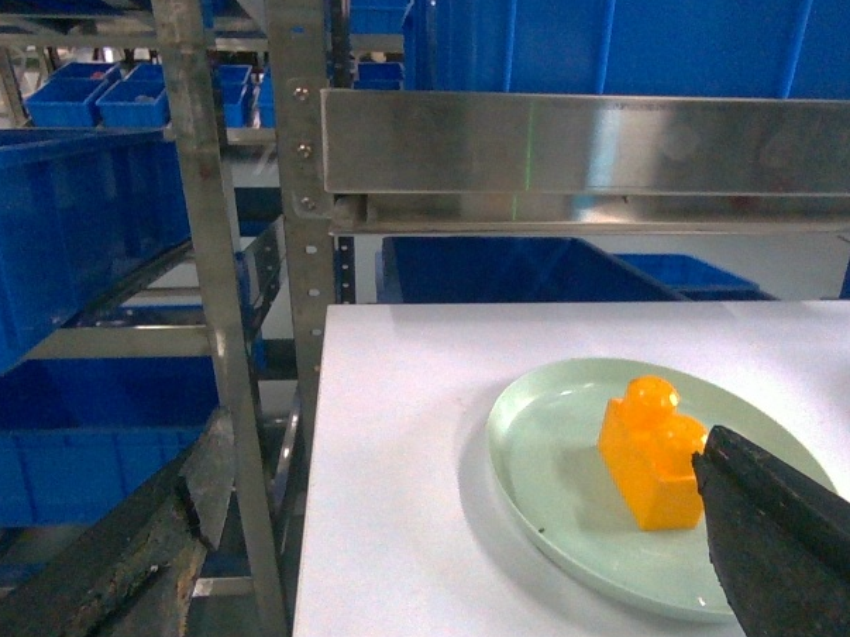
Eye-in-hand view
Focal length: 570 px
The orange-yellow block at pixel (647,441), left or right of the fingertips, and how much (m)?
Right: 0.112 meters
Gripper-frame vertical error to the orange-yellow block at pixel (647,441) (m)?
Down: 0.125 meters
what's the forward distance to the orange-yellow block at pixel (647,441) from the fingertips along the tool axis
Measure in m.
0.141 meters
